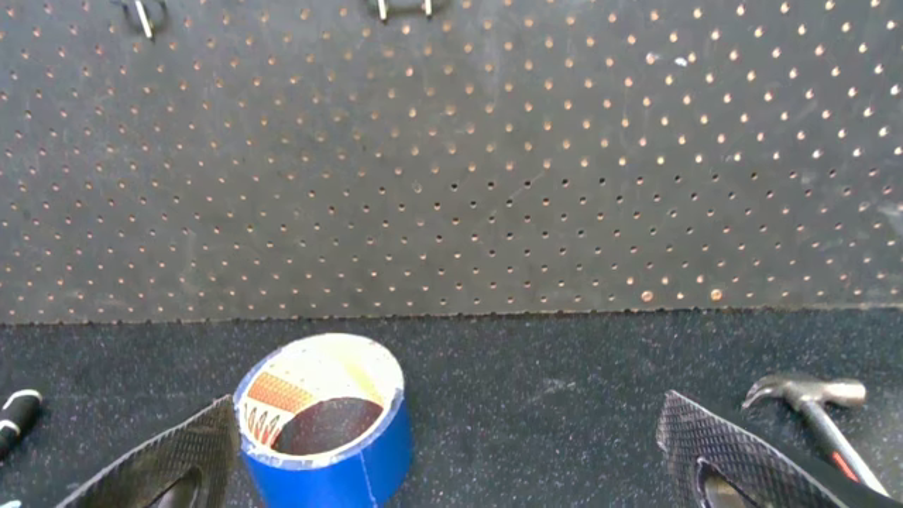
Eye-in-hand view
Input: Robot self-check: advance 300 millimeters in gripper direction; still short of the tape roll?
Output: Nope
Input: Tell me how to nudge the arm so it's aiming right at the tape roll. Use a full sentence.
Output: Move 85 millimeters to the left and 151 millimeters down to align with the tape roll.
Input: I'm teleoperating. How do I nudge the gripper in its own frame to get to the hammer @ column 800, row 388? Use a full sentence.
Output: You'd move 202 millimeters to the right, 119 millimeters down and 130 millimeters forward.
